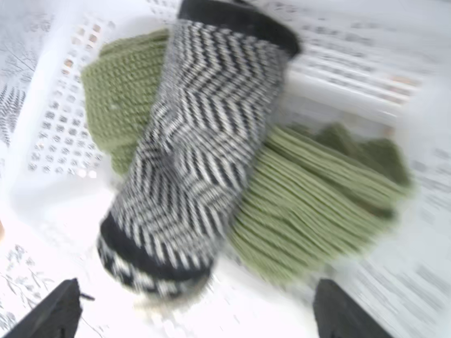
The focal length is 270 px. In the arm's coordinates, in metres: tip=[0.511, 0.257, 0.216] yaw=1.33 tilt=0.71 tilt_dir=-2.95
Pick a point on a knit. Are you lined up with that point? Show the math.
Knit: at (324, 192)
Spot straight below the gripper: (255, 237)
Gap right in the picture ≈ 0.051 m
Gap up in the picture ≈ 0.033 m
Picture right, in the arm's axes = (cos(yaw), sin(yaw)) = (cos(1.33), sin(1.33)) = (0.238, 0.971)
Picture up, in the arm's axes = (-sin(yaw), cos(yaw)) = (-0.971, 0.238)
Move = gap right * picture right + gap up * picture up = 0.051 * (0.238, 0.971) + 0.033 * (-0.971, 0.238) = (-0.020, 0.057) m
New position = tip + move = (0.511, 0.257) + (-0.020, 0.057) = (0.491, 0.314) m
Distance to move = sqrt((-0.020)^2 + 0.057^2) = 0.060 m
Lined up (within 0.02 m)? 0.060 >= 0.02, so no
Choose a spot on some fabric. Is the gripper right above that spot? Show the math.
Fabric: at (229, 51)
Spot straight below the gripper: (255, 237)
Gap right in the picture ≈ -0.006 m
Gap up in the picture ≈ 0.120 m
Picture right, in the arm's axes = (cos(yaw), sin(yaw)) = (cos(1.33), sin(1.33)) = (0.238, 0.971)
Picture up, in the arm's axes = (-sin(yaw), cos(yaw)) = (-0.971, 0.238)
Move = gap right * picture right + gap up * picture up = -0.006 * (0.238, 0.971) + 0.120 * (-0.971, 0.238) = (-0.118, 0.023) m
New position = tip + move = (0.511, 0.257) + (-0.118, 0.023) = (0.393, 0.280) m
Distance to move = sqrt((-0.118)^2 + 0.023^2) = 0.120 m
Lined up (within 0.02 m)? 0.120 >= 0.02, so no
